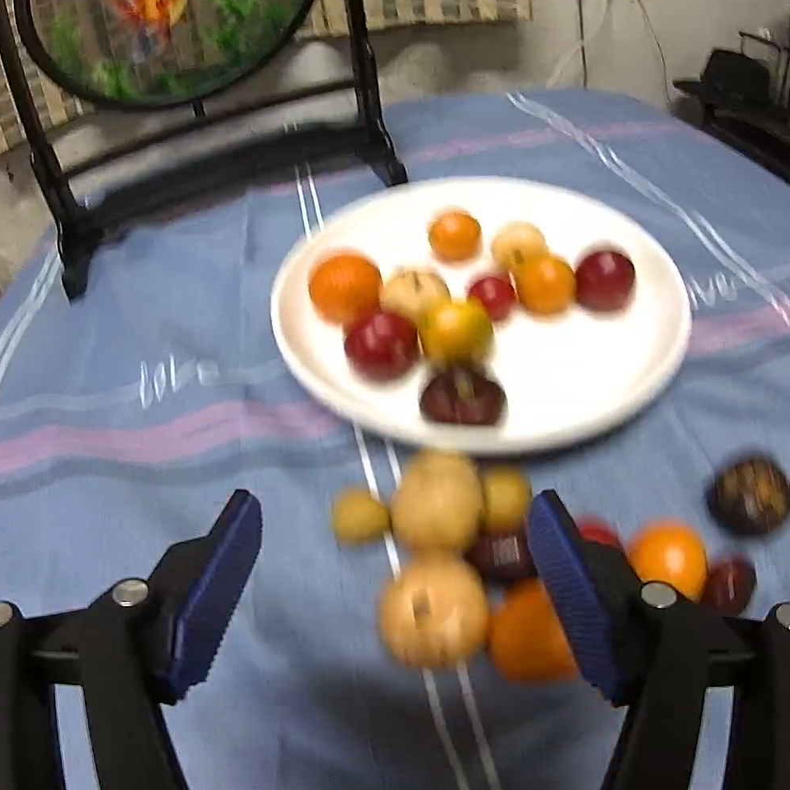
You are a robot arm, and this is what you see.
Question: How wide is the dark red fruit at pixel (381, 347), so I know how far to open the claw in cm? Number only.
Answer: 4

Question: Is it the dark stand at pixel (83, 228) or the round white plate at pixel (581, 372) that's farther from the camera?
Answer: dark stand

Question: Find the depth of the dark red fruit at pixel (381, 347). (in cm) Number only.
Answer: 25

